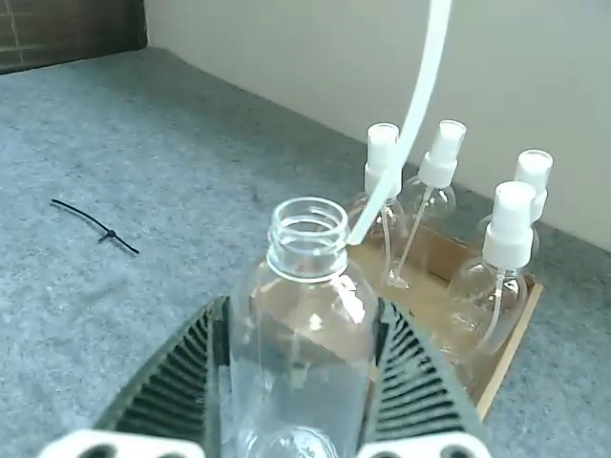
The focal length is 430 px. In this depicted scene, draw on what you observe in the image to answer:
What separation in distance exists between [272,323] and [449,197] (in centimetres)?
22.5

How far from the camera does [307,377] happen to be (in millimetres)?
114

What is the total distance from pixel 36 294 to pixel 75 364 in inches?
2.81

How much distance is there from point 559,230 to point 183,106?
47.4cm

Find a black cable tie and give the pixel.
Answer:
[111, 233]

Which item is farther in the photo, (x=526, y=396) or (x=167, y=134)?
(x=167, y=134)

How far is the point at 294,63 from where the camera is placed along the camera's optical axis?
1.863ft

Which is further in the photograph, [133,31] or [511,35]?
[133,31]

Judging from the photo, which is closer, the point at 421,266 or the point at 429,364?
the point at 429,364

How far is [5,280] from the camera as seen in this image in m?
0.310

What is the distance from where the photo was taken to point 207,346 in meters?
0.105

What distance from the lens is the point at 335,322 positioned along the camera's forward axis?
11.2cm

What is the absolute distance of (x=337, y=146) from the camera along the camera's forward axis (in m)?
0.536

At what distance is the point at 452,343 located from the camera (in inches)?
12.20

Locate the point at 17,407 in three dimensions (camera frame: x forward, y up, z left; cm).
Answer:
(24.2, -10.1, 16.9)

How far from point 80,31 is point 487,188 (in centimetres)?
62.3

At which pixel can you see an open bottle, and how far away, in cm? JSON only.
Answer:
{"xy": [304, 354], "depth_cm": 11.2}

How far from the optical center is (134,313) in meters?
0.301

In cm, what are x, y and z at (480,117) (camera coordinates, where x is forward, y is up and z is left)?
(45.7, 11.8, -17.3)
